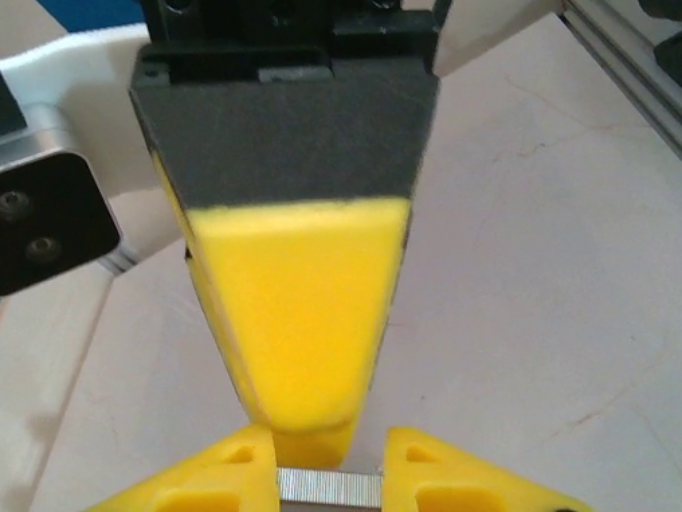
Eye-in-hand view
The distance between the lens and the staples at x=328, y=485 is 8 cm.
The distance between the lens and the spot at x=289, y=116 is 10 cm.
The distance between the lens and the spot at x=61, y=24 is 62 cm.
